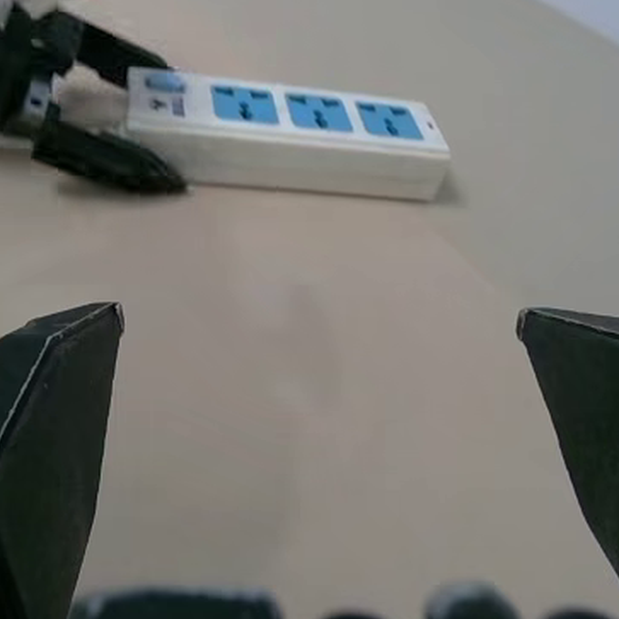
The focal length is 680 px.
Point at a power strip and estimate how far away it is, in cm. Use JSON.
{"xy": [229, 130], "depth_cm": 34.8}
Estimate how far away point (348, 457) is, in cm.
26.4
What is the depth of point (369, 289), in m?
0.34
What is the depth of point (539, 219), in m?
0.42
